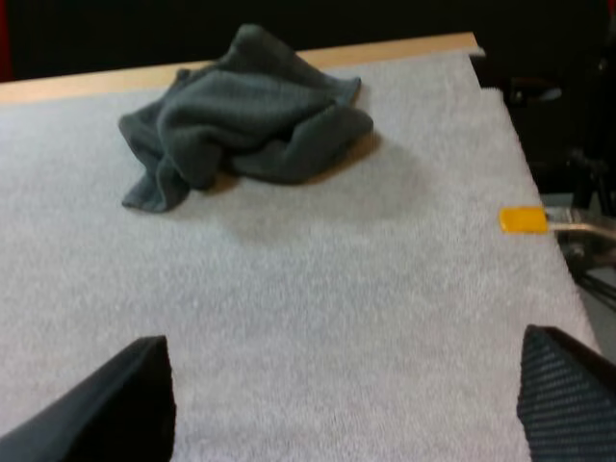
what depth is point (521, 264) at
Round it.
Approx. 45cm
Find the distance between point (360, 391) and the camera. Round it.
Approx. 39cm
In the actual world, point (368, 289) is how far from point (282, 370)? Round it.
Approx. 9cm
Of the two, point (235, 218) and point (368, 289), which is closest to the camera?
Point (368, 289)
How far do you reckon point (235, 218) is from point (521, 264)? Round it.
Approx. 24cm
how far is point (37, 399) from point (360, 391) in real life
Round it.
Approx. 23cm
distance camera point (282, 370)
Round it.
Approx. 40cm
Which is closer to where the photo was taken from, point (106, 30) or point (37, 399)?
Point (37, 399)
